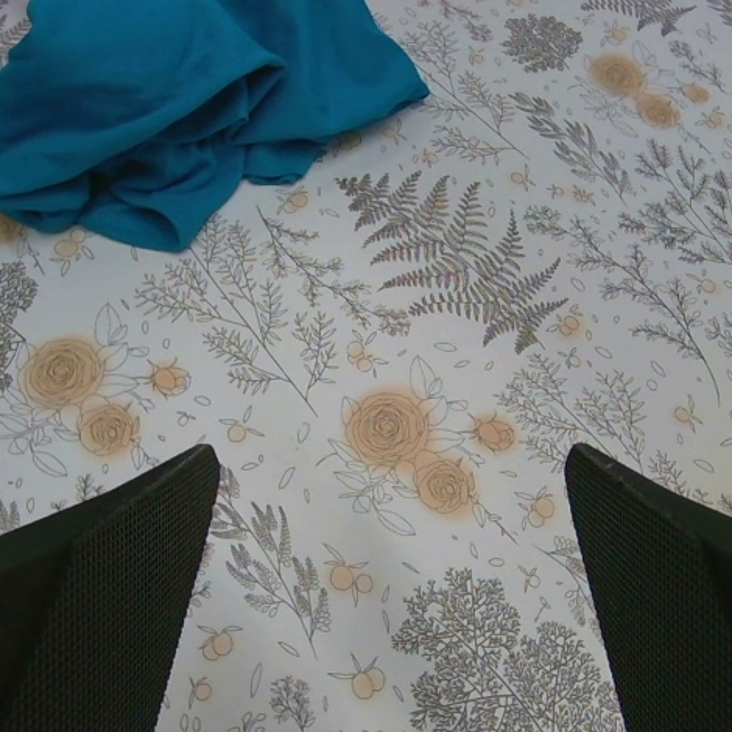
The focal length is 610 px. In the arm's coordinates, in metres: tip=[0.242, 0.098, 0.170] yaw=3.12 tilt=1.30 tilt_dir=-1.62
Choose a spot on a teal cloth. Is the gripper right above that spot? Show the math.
Teal cloth: at (123, 120)
Spot straight below the gripper: (365, 557)
Error right in the image ≈ -0.130 m
Error up in the image ≈ 0.203 m
Image right, in the arm's axes = (cos(yaw), sin(yaw)) = (cos(3.12), sin(3.12)) = (-1.000, 0.022)
Image up, in the arm's axes = (-sin(yaw), cos(yaw)) = (-0.022, -1.000)
Move = error right · image right + error up · image up = -0.130 · (-1.000, 0.022) + 0.203 · (-0.022, -1.000) = (0.126, -0.206) m
Target = tip + move = (0.242, 0.098) + (0.126, -0.206) = (0.368, -0.108) m
Length of the move = √(0.126² + (-0.206)²) = 0.241 m
Lined up (within 0.02 m)? 0.241 ≥ 0.02, so no
